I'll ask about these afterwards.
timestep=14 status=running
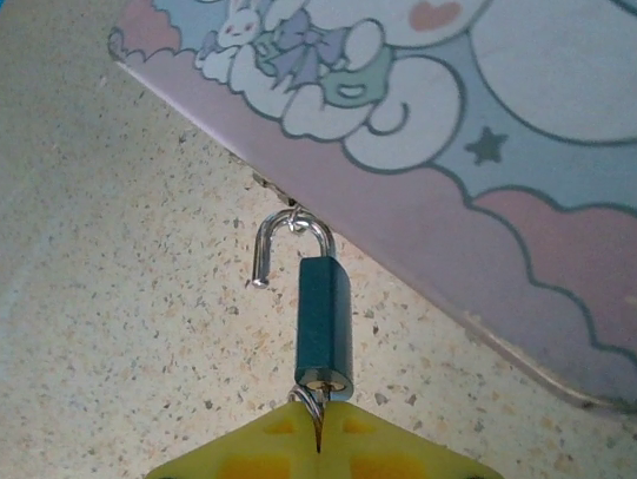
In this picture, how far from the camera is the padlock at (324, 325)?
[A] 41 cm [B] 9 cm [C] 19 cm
[B]

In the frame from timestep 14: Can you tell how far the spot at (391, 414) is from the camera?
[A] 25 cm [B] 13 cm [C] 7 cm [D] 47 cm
[B]

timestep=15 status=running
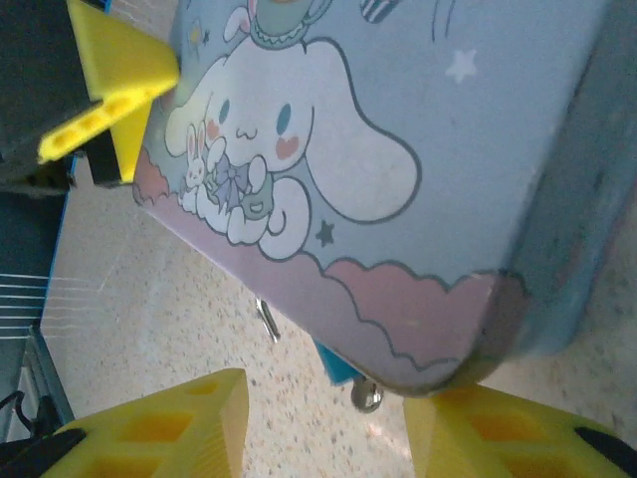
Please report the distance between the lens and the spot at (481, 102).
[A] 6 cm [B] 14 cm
[A]

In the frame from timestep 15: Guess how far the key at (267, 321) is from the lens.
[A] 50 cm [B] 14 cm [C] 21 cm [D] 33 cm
[C]

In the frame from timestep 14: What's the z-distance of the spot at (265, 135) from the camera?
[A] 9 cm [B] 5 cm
[A]

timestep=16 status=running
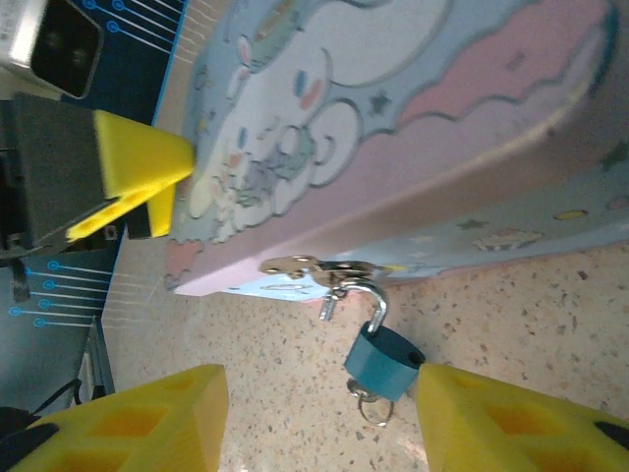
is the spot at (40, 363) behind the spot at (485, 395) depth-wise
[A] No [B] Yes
[B]

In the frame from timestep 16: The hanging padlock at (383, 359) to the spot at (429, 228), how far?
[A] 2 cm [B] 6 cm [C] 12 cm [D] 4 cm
[B]

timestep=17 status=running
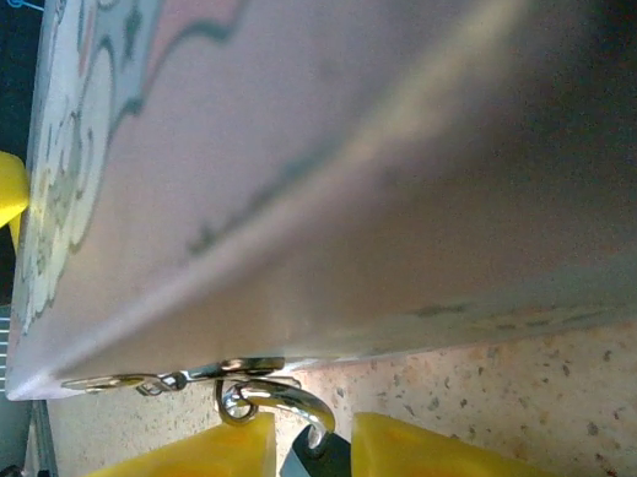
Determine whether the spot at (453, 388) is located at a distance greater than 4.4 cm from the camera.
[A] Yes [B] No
[A]

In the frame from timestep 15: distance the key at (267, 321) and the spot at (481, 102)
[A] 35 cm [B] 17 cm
[B]

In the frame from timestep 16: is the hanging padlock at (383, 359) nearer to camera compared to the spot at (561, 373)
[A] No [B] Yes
[A]

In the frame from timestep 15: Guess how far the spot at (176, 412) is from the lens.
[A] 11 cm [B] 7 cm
[B]

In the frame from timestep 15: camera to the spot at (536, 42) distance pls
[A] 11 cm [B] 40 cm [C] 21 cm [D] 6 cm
[D]

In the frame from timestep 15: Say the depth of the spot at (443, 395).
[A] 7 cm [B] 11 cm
[A]

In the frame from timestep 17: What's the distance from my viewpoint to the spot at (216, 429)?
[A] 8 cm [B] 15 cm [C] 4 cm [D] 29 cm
[A]

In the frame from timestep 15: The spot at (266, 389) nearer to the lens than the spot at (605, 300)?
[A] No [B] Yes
[A]

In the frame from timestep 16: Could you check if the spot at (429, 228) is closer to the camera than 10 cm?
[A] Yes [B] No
[A]

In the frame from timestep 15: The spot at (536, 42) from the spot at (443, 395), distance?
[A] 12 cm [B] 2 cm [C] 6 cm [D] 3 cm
[C]

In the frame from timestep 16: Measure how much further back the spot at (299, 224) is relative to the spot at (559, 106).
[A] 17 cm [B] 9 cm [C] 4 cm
[C]

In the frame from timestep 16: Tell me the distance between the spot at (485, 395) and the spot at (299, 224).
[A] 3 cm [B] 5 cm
[B]

